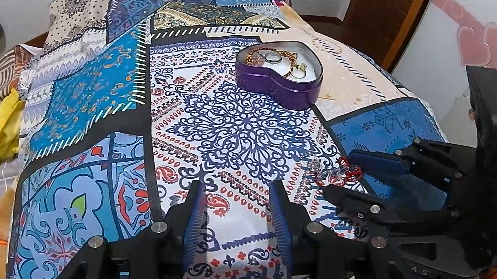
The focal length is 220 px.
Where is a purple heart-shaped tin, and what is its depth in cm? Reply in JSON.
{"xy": [281, 78], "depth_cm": 20.6}
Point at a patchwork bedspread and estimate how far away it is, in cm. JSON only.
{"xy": [103, 88], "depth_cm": 20.7}
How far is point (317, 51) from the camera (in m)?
0.302
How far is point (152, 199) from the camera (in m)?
0.127
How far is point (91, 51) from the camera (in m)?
0.356
